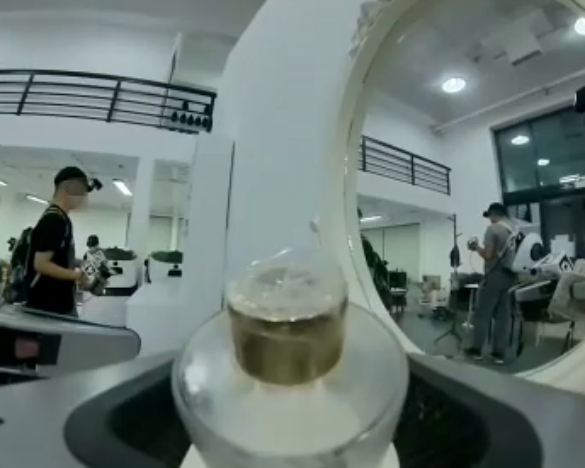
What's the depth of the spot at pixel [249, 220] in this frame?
That's 1193 millimeters.
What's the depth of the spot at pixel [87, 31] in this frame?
That's 3063 millimeters.
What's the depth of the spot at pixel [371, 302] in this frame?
That's 407 millimeters.
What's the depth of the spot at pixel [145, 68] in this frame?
That's 3547 millimeters.
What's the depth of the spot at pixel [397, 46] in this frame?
That's 381 millimeters.
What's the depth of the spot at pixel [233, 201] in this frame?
That's 1547 millimeters.
